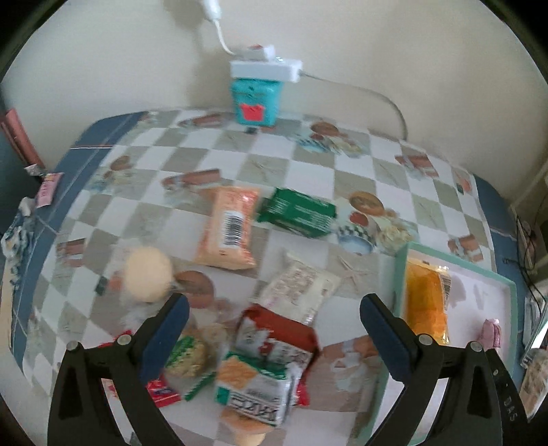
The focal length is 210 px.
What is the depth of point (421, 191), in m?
0.285
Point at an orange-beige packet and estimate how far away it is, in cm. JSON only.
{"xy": [223, 246], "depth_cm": 19.9}
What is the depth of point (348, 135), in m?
0.342
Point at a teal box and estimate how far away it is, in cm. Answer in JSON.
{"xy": [256, 98], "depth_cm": 29.1}
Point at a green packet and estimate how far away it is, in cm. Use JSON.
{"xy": [294, 211], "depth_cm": 22.7}
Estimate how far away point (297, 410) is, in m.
0.151
